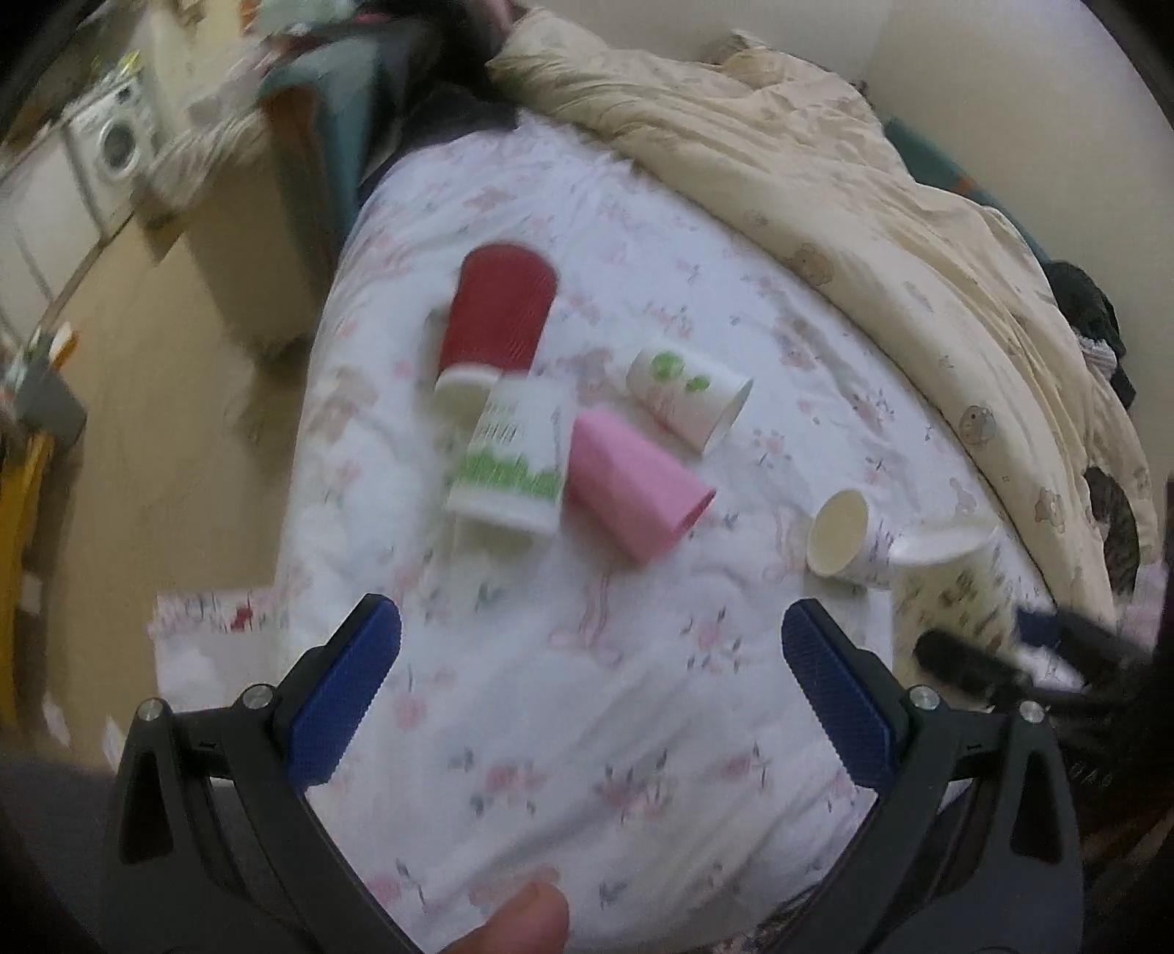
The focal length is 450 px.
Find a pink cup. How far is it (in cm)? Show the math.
Position in the image: (630, 483)
Endpoints: (595, 519), (657, 445)
Apparent span = √((657 - 595)² + (519 - 445)²) = 97 px
Real span ≈ 6.0 cm
Depth = focal length · real span / apparent span = 450 · 6.0 / 97 = 27.8 cm
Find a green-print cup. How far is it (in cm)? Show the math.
Position in the image: (509, 458)
Endpoints: (499, 525), (540, 378)
Apparent span = √((540 - 499)² + (525 - 378)²) = 153 px
Real span ≈ 8.5 cm
Depth = focal length · real span / apparent span = 450 · 8.5 / 153 = 25.0 cm
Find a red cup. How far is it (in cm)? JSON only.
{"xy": [499, 315], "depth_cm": 30.2}
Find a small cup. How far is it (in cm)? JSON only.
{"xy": [843, 535], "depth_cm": 29.3}
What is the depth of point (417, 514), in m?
0.27
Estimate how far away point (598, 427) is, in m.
0.28
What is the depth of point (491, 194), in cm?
46.0
